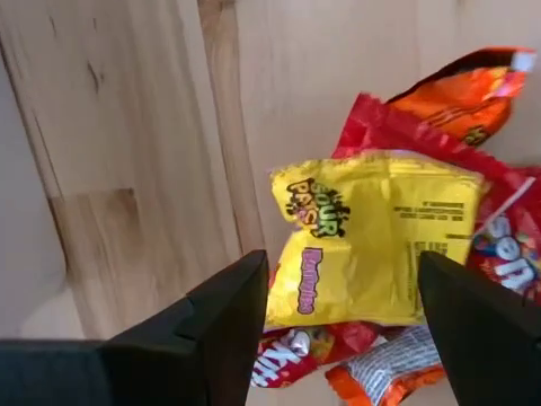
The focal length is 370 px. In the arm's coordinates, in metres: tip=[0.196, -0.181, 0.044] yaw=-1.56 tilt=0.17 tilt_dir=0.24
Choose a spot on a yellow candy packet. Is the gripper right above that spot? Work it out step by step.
Yellow candy packet: at (381, 208)
Going straight down, the gripper lands at: (346, 259)
Offset right in the picture ~ 0.012 m
Offset up in the picture ~ 0.015 m
Picture right, in the arm's axes = (cos(yaw), sin(yaw)) = (cos(-1.56), sin(-1.56)) = (0.011, -1.000)
Picture up, in the arm's axes = (-sin(yaw), cos(yaw)) = (1.000, 0.011)
Move = offset right * picture right + offset up * picture up = 0.012 * (0.011, -1.000) + 0.015 * (1.000, 0.011) = (0.015, -0.012) m
Goal = tip + move = (0.196, -0.181) + (0.015, -0.012) = (0.211, -0.193) m
Distance to move = sqrt(0.015**2 + (-0.012)**2) = 0.019 m
Lined up (within 0.02 m)? 0.019 < 0.02, so yes
